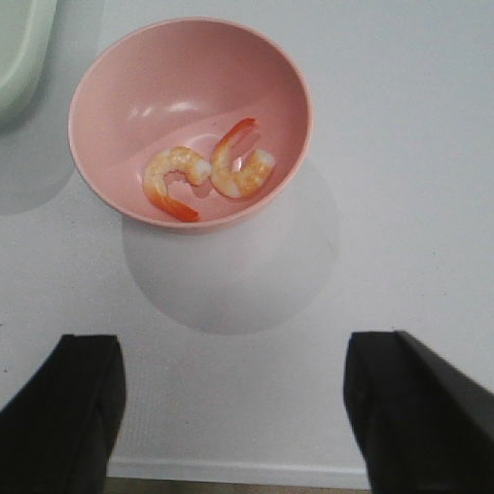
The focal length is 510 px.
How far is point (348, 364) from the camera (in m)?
0.11
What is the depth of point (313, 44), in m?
0.37
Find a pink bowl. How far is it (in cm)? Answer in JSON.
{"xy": [177, 81], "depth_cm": 32.6}
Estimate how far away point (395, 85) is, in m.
0.35
